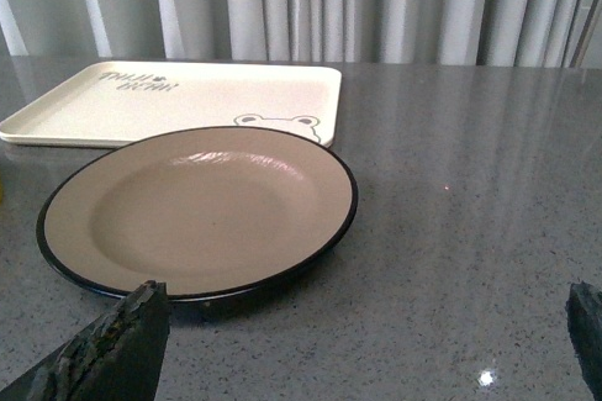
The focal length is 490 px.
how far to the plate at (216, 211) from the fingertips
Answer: 297 mm.
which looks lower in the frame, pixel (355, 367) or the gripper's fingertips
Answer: Pixel (355, 367).
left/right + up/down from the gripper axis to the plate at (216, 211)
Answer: Left: 88 mm / down: 140 mm.
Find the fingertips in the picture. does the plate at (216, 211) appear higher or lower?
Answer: Higher.
